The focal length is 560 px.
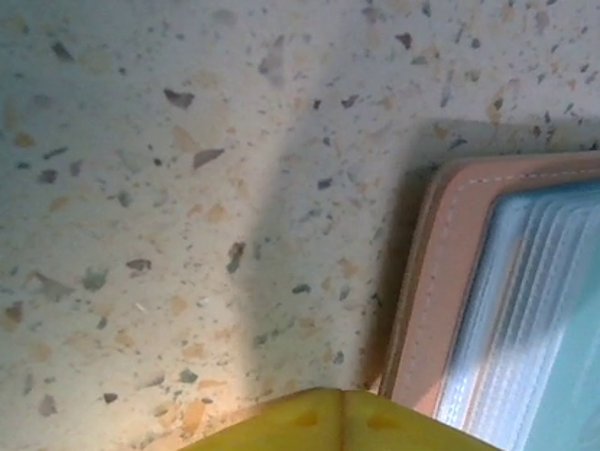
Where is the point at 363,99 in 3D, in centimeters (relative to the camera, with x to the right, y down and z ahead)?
(0.8, -1.7, 7.3)

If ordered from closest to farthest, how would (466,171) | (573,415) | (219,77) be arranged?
(219,77) → (466,171) → (573,415)

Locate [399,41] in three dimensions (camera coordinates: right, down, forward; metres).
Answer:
(0.013, -0.024, 0.072)

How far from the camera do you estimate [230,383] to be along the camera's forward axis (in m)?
0.08

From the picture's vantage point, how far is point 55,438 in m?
0.07

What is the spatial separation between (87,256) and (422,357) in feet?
0.17

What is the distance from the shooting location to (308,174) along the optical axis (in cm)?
7.3

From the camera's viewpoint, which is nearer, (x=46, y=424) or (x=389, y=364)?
(x=46, y=424)

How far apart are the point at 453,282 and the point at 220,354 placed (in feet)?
0.12

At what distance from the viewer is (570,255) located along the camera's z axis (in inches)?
3.32

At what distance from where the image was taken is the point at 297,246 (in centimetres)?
7.7

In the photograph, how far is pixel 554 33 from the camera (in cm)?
8.7

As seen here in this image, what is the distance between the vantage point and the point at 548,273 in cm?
8.5

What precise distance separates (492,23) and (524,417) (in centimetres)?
6.6

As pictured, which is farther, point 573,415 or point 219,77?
point 573,415

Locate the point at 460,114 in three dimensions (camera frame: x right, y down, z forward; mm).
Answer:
(24, -17, 83)

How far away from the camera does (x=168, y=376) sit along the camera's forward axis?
0.245 ft

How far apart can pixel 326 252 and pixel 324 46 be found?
29 millimetres

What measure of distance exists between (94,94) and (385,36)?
36 millimetres

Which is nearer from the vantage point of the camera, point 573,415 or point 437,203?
point 437,203

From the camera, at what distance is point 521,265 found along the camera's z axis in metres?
0.09

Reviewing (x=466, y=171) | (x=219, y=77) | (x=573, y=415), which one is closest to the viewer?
(x=219, y=77)

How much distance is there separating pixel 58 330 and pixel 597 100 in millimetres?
97
